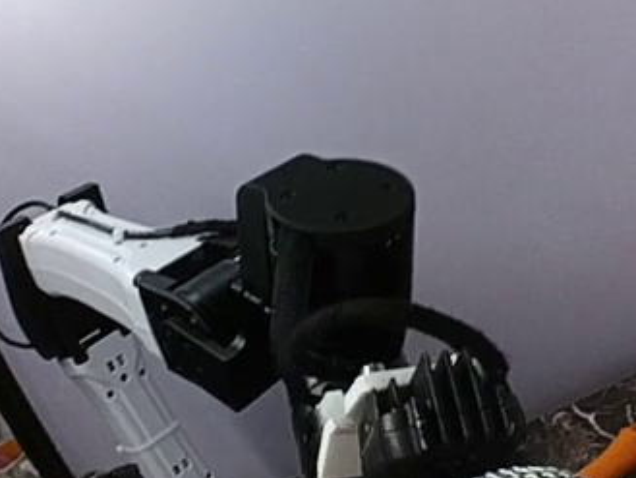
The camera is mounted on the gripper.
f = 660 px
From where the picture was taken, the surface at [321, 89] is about 69 centimetres away.
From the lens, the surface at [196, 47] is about 67 centimetres away.
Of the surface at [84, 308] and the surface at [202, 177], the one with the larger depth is the surface at [202, 177].
